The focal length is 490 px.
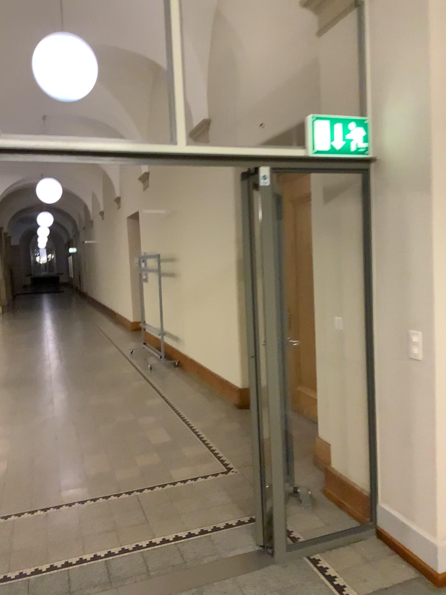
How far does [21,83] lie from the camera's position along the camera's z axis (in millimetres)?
2121

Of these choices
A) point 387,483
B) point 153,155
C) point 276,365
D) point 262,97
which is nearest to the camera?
point 153,155

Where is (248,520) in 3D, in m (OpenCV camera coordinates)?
(0.17, 1.43, 3.07)

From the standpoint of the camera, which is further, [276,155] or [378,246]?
[378,246]

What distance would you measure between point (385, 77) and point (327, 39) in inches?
25.9

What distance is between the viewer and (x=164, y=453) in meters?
4.16

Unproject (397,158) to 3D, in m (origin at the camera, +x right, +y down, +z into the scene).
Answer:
(0.88, -0.67, 2.49)

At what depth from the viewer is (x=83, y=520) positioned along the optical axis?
3.15m

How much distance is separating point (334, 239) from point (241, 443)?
212cm

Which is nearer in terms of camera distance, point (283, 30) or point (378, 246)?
point (378, 246)

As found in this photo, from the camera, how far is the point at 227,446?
4258mm

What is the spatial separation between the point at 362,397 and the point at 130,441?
2375 millimetres

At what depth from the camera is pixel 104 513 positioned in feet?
10.6

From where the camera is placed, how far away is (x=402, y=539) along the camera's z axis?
2670 millimetres

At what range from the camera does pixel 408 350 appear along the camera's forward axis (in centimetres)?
250

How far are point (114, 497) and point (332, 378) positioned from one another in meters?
1.73

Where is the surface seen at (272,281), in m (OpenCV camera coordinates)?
(0.26, -0.05, 2.57)

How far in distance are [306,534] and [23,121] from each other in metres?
2.62

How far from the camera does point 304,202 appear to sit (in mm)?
3793

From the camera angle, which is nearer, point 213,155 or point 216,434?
point 213,155

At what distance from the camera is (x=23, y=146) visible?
82.4 inches

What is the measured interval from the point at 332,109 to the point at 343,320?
4.22 feet

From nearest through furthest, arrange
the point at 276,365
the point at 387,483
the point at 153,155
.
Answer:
the point at 153,155 → the point at 276,365 → the point at 387,483
